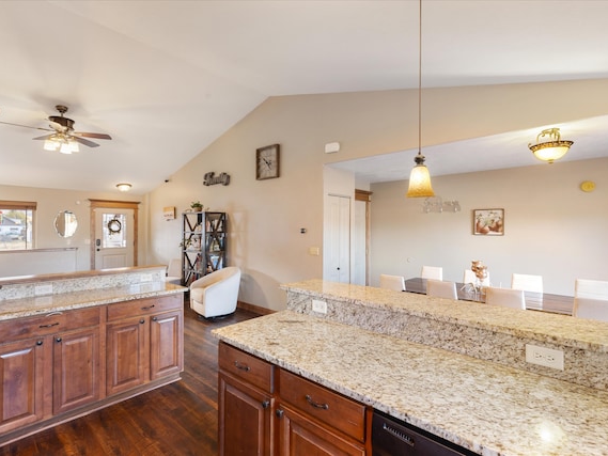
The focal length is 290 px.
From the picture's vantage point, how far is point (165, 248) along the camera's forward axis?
773 cm

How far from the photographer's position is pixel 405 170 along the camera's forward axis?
5010mm

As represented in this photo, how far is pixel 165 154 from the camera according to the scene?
20.9 ft

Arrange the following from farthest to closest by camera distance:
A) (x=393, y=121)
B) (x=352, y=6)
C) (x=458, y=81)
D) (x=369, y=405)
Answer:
(x=393, y=121)
(x=458, y=81)
(x=352, y=6)
(x=369, y=405)

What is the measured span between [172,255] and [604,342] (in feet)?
25.6

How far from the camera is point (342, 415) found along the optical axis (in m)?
1.12

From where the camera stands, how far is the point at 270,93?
4.54 meters

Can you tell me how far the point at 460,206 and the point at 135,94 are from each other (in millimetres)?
5542

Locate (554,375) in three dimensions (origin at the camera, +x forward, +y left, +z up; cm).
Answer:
(118, -102, -60)

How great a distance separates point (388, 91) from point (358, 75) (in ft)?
2.03

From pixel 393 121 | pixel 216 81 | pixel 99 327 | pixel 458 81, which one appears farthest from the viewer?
pixel 216 81

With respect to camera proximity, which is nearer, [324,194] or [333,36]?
[333,36]

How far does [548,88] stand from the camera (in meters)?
2.66

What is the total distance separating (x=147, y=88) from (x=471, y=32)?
4037 mm

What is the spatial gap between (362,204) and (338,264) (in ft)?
7.53

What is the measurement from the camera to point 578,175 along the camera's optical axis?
14.2 feet

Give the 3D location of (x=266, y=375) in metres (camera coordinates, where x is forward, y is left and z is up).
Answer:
(1.41, 0.18, -0.71)

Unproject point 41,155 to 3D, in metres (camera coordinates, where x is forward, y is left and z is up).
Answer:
(5.58, 5.00, 1.38)

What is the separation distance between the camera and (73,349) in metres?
2.24

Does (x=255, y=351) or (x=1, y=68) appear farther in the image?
(x=1, y=68)

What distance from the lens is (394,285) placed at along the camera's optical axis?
3864 mm

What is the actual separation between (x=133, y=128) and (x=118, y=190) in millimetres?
3387

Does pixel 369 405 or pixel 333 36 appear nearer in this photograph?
pixel 369 405
